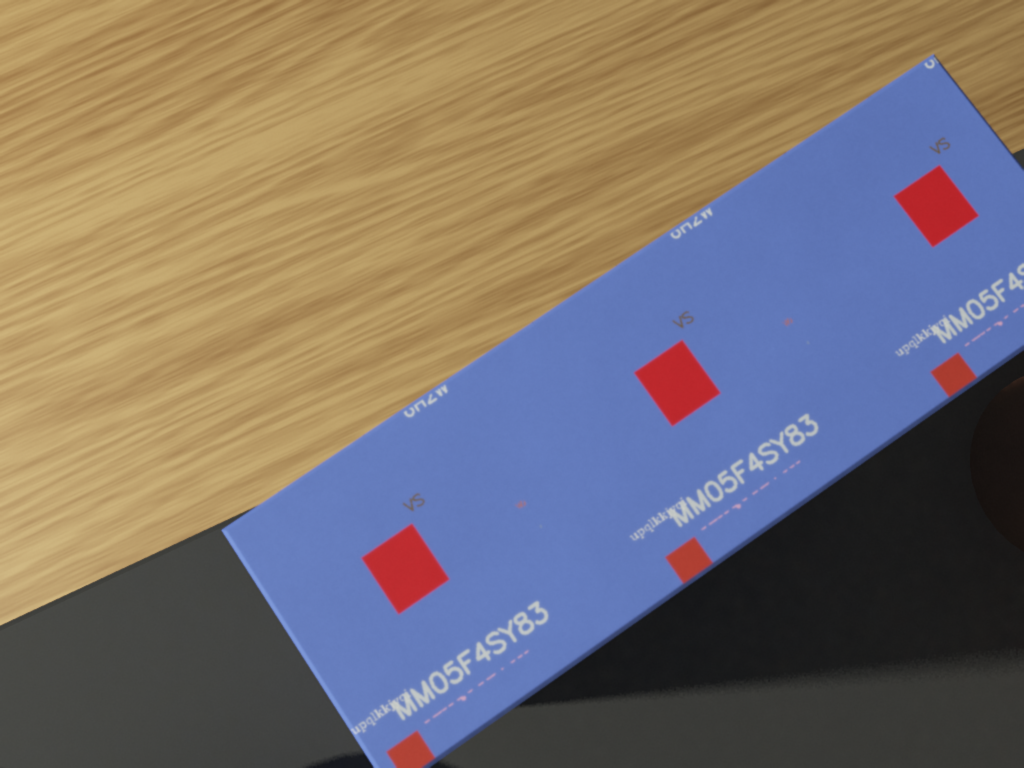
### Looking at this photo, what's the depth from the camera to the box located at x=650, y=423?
approx. 236mm

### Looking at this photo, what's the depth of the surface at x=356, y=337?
approx. 1311mm

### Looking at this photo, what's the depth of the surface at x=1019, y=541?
approx. 427mm

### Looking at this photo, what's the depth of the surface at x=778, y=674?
approx. 427mm

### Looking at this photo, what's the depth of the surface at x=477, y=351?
approx. 1309mm

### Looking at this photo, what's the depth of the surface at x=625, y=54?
approx. 1363mm

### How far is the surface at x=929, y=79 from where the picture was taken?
approx. 247mm

